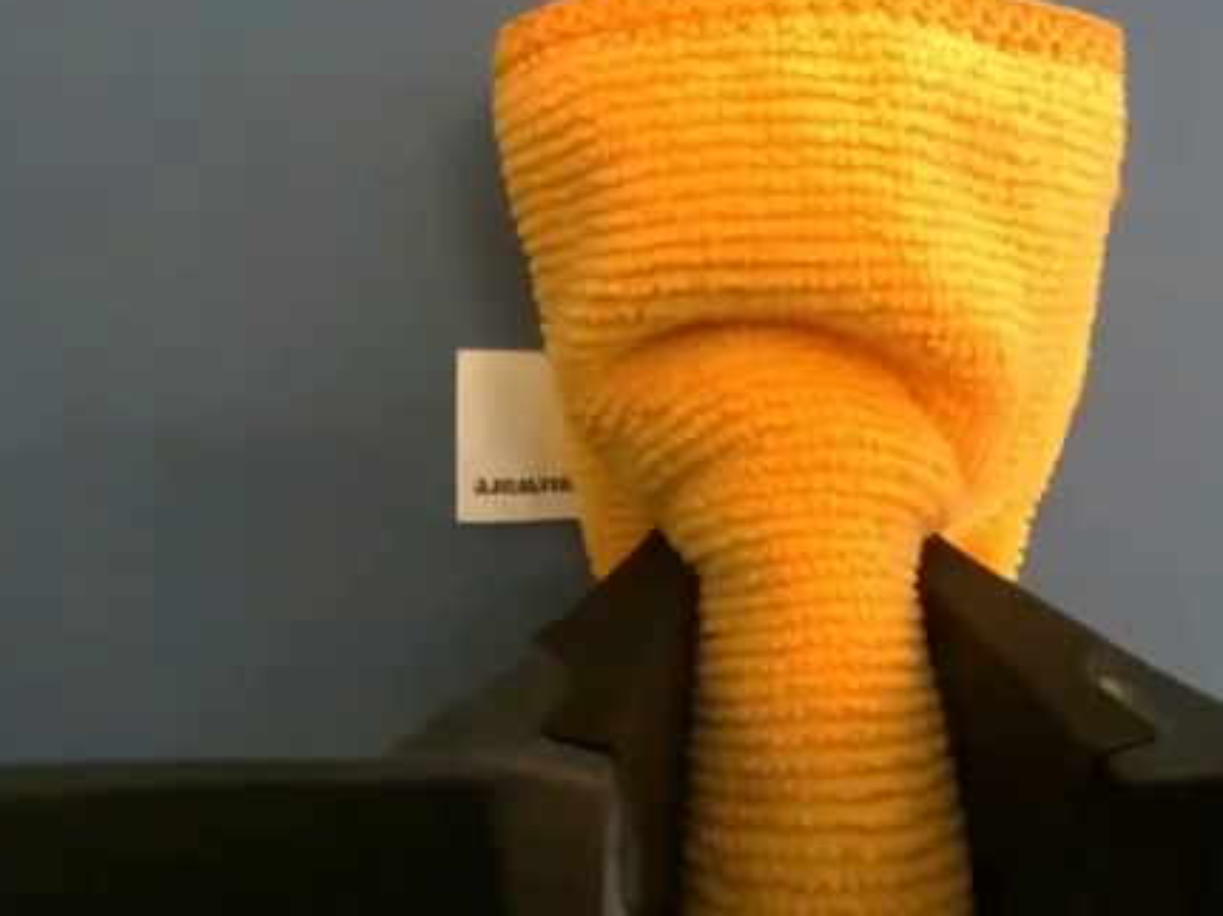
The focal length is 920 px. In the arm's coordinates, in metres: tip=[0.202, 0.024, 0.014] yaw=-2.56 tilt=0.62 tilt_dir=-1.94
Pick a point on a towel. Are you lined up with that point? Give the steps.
Towel: pixel (806, 379)
Spot straight below the gripper: (770, 569)
Error right in the image ≈ -0.013 m (as if seen from straight overhead; perspective puts the point's pixel right of the landing spot)
Error up in the image ≈ 0.023 m
Image right, in the arm's axes = (cos(yaw), sin(yaw)) = (cos(-2.56), sin(-2.56)) = (-0.836, -0.549)
Image up, in the arm's axes = (-sin(yaw), cos(yaw)) = (0.549, -0.836)
Move = error right * image right + error up * image up = -0.013 * (-0.836, -0.549) + 0.023 * (0.549, -0.836) = (0.023, -0.012) m
New position = tip + move = (0.202, 0.024) + (0.023, -0.012) = (0.225, 0.012) m
Length of the move = sqrt(0.023^2 + (-0.012)^2) = 0.026 m
Lined up (within 0.02 m)? 0.026 >= 0.02, so no
